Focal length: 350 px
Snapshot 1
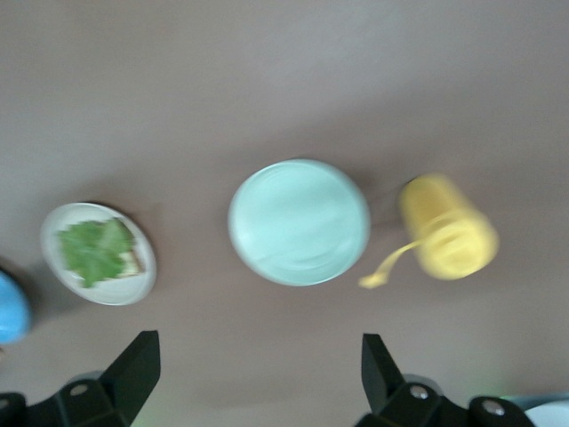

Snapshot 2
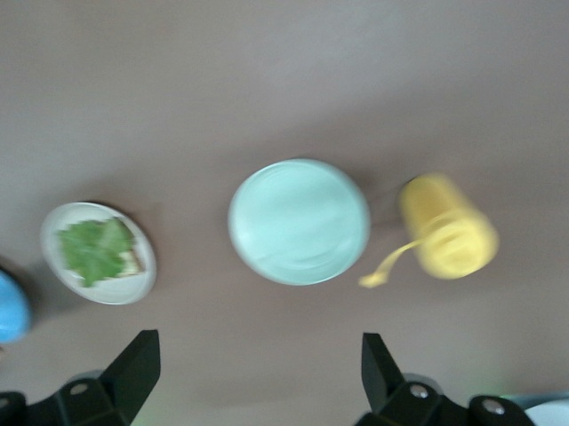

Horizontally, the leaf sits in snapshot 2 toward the left.
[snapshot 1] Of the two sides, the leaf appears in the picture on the left.
